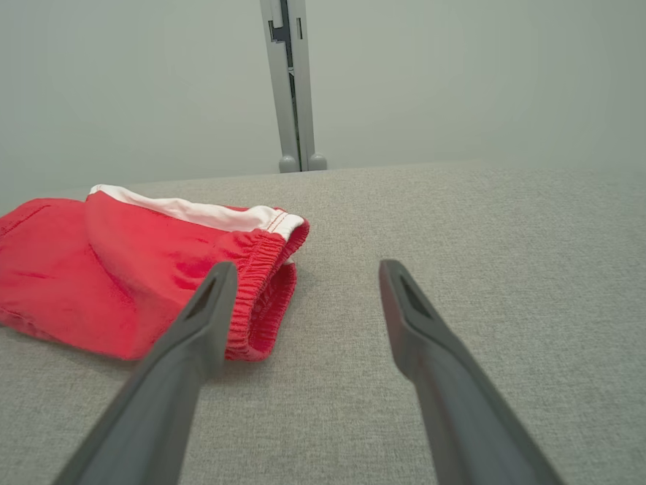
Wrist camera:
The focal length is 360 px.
> How far apart are pixel (x=607, y=467) and pixel (x=233, y=1) in real space, point to point? Answer in metres. A rough figure will do. Tell me briefly.
Roughly 0.77 metres in a straight line.
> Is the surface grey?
Yes, the surface is grey.
> How far off is the metal frame post seen at (x=288, y=77) from pixel (x=547, y=185)? Answer in metres. A rough figure will do. Tell me briefly.
About 0.52 metres apart.
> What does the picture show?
A red garment with a white band and elasticated edge lies on a grey surface at the left, with two dark gripper fingers in the foreground and grey metal posts against a pale background.
> What's the range from the camera to pixel (x=547, y=185)? Answer in metres. A rough figure will do. Tell me briefly.
About 0.39 metres from the camera.
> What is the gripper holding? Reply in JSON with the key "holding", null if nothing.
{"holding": null}
